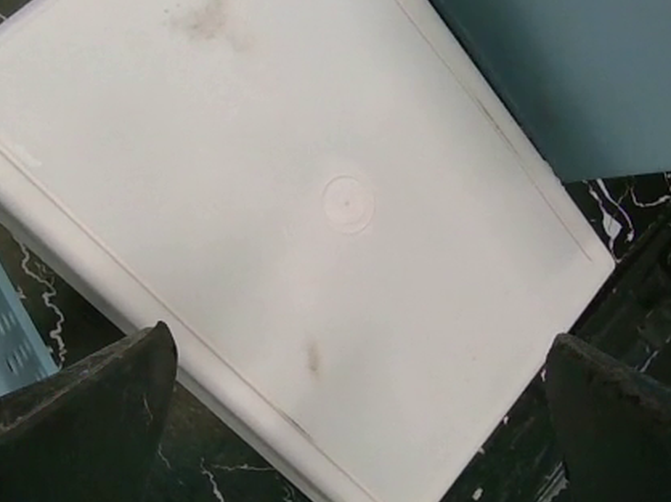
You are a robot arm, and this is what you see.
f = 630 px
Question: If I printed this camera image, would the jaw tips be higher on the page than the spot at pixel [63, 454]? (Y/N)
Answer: Y.

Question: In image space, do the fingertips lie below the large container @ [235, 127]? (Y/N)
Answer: Y.

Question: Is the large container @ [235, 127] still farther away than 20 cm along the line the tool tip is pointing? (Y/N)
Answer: N

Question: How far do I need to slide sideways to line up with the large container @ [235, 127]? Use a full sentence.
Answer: The left-right offset of the large container @ [235, 127] with respect to the end effector is 2.0 in left.

